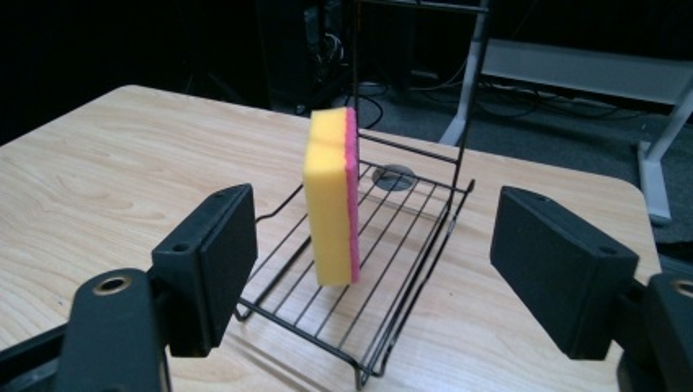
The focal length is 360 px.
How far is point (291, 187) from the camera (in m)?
0.406
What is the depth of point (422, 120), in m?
1.705
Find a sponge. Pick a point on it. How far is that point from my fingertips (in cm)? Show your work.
Where the fingertips would meet: at (373, 216), depth ≈ 11.2 cm
Sponge: at (330, 164), depth ≈ 19.6 cm
Ahead = object depth - fingertip depth = 19.6 - 11.2 = 8.4 cm
Right of the fingertips ≈ -1.7 cm
Down from the fingertips ≈ -2.4 cm
Total distance = √(ahead² + right² + down²) = √(8.4² + (-1.7)² + (-2.4)²) = 8.9 cm
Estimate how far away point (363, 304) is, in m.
0.290
